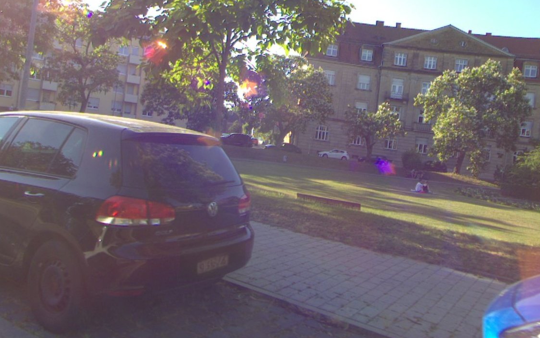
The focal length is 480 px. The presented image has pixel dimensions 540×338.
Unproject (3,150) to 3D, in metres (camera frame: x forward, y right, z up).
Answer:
(3.94, -2.13, 0.15)

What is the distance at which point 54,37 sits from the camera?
1577 cm

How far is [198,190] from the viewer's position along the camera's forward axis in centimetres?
361

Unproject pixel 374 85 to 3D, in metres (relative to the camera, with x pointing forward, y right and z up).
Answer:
(70.16, 15.85, 12.03)

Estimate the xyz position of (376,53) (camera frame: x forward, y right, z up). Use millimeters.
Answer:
(70638, 16221, 16830)

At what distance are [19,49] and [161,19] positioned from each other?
32.1 feet

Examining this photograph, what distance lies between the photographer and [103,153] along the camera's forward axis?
3.48 metres

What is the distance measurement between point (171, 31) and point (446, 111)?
49997mm

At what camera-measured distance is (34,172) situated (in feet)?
12.0

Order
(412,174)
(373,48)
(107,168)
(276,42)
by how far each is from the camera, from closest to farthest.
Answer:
1. (107,168)
2. (276,42)
3. (412,174)
4. (373,48)

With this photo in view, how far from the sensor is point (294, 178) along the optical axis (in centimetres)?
3067

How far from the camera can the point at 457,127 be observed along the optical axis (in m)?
54.4

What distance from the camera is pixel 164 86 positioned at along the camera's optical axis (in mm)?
12553

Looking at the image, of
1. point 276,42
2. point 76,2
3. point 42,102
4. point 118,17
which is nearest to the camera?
point 118,17

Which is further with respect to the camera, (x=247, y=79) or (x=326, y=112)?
(x=326, y=112)

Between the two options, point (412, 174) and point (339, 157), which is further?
point (339, 157)

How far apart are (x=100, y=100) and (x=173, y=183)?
2815 inches

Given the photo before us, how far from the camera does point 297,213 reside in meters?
8.56

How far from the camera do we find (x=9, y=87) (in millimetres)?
64380

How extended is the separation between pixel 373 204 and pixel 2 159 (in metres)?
19.3

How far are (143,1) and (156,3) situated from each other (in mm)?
407

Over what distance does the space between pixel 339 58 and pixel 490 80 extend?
24.8 m

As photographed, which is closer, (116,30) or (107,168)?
(107,168)
